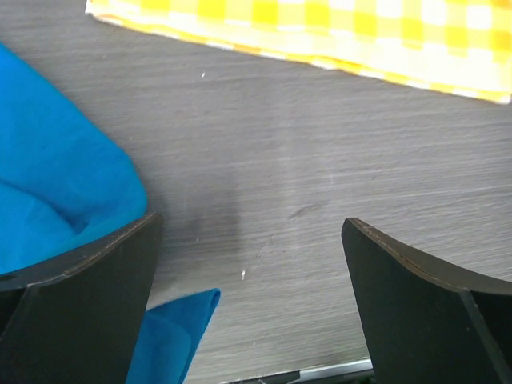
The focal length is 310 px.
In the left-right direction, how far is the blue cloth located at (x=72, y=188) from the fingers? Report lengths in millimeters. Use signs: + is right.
-158
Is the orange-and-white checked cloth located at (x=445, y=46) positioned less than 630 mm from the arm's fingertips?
yes
